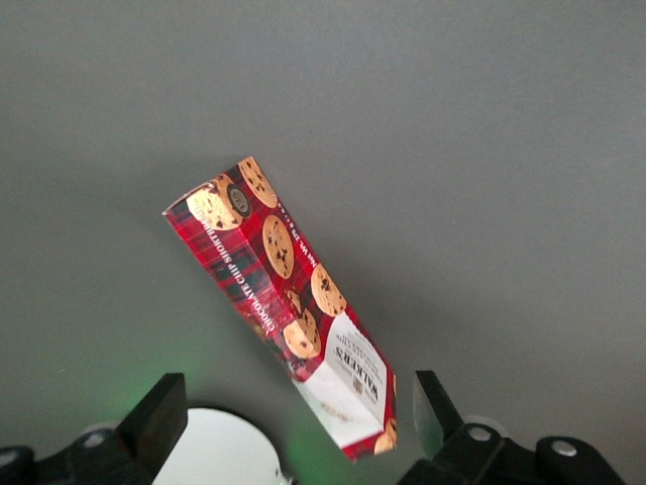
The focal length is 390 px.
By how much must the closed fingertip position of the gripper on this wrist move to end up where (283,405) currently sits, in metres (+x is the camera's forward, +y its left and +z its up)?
(0.229, 0.031, -0.106)

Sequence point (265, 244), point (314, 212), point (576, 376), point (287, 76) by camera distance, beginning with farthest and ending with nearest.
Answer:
point (576, 376) → point (314, 212) → point (287, 76) → point (265, 244)

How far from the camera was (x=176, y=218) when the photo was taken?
9.46 inches

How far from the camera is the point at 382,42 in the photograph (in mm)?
274

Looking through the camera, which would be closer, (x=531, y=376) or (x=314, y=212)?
(x=314, y=212)

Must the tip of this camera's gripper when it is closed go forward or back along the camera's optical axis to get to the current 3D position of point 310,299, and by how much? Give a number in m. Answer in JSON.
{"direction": "forward", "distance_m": 0.143}

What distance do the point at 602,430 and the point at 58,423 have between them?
55.8cm

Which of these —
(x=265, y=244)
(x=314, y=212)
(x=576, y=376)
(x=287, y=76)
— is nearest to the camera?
(x=265, y=244)

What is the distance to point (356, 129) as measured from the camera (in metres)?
0.296

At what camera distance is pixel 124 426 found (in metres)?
0.114

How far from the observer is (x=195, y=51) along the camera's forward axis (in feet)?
0.936

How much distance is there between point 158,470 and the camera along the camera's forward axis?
12.4 centimetres

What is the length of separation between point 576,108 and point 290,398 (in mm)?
348

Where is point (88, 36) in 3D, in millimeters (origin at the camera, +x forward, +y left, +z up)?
(287, 176, 156)

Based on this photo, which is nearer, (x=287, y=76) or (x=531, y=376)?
(x=287, y=76)

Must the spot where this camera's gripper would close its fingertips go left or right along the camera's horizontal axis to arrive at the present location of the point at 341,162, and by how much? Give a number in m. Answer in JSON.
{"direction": "right", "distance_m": 0.024}

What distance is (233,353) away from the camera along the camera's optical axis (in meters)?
0.375

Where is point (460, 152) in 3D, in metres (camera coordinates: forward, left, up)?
(0.296, -0.102, 0.072)

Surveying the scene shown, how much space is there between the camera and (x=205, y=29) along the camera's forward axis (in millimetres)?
280

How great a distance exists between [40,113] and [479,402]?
45.7cm

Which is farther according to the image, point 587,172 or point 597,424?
point 597,424

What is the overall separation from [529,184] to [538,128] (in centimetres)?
4.1

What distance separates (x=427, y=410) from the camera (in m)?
0.124

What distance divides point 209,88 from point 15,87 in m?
0.154

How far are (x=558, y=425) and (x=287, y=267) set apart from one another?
30.9cm

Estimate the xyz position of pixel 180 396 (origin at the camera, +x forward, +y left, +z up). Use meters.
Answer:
(0.144, 0.054, -0.055)

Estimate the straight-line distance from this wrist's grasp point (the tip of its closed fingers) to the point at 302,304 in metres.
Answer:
0.129
